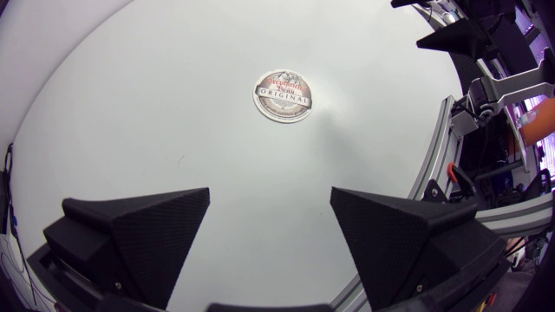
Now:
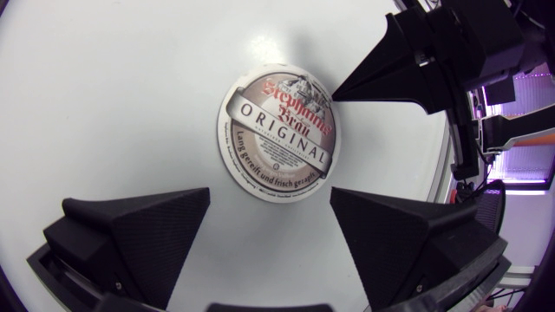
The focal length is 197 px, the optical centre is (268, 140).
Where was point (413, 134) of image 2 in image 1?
[381, 116]
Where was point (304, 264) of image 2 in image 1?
[277, 185]
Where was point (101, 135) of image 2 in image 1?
[184, 113]
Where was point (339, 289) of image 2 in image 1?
[314, 225]
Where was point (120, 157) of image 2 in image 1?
[191, 120]
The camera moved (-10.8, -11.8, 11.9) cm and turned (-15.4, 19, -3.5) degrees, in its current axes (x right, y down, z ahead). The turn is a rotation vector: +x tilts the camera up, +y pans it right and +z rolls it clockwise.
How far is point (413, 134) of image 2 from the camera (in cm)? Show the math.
Same point in image 1: (381, 116)
Lens distortion: too large to triangulate
Depth by eye ≈ 22.9 cm
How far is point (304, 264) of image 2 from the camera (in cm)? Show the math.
Same point in image 1: (277, 185)
Lens distortion: too large to triangulate
Depth by eye ≈ 14.2 cm
